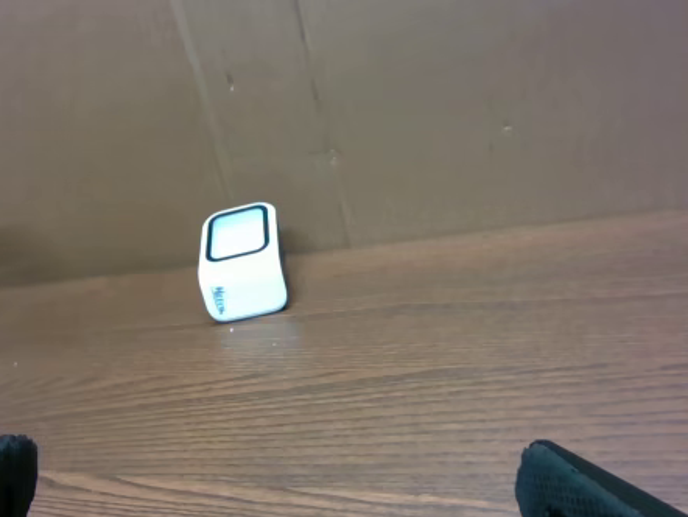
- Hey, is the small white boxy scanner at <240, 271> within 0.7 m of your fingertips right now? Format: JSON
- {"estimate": true}
